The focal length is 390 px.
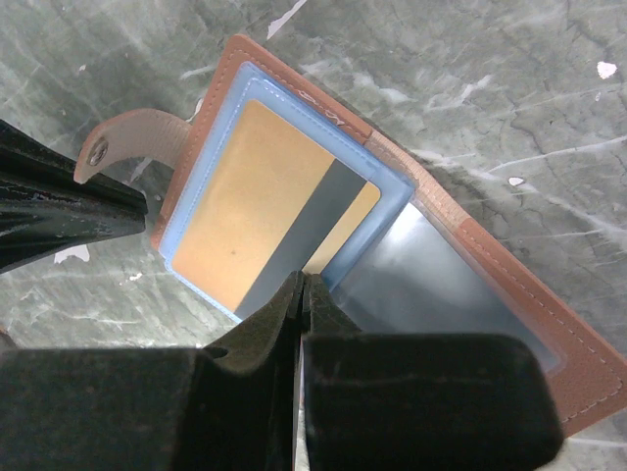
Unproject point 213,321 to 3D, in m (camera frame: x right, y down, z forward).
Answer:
(-0.053, 0.043, 0.189)

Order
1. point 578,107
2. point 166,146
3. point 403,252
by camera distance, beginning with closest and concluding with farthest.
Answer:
point 578,107
point 403,252
point 166,146

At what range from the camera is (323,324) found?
9.3 centimetres

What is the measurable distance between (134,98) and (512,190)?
0.150 m

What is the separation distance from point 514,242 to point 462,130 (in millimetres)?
40

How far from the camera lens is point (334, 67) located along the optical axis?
0.126 metres

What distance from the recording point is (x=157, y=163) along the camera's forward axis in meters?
0.168

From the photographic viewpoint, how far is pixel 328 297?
0.115m

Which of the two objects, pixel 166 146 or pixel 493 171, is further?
pixel 166 146

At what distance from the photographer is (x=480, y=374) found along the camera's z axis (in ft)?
0.114

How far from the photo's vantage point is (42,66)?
174mm

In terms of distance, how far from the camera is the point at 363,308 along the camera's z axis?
0.142m

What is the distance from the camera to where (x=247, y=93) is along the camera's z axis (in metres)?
0.130

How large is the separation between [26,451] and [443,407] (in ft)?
0.108

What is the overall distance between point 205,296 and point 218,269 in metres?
0.020

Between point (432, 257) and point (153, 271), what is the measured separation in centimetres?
13.8

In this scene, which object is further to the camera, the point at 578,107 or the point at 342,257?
the point at 342,257

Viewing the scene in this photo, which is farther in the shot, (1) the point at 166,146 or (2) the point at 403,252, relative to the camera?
(1) the point at 166,146

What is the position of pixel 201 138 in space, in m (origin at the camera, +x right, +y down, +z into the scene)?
(-0.045, -0.036, 0.146)

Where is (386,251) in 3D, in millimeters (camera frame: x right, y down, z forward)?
(23, 7, 134)

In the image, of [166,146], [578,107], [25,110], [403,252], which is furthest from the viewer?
[25,110]

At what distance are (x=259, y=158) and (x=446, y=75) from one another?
0.066 metres

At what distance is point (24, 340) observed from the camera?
27.0cm
